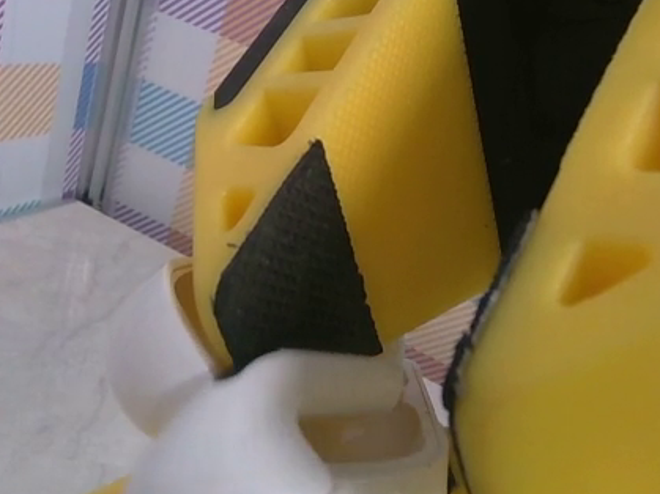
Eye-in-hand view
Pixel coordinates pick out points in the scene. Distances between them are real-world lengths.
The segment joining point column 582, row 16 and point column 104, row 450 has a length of 454 millimeters.
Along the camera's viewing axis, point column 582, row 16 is 96 millimeters out.
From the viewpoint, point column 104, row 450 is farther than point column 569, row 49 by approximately 356 millimeters.
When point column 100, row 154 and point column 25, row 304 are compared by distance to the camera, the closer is point column 25, row 304.
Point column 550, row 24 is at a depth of 100 millimeters.
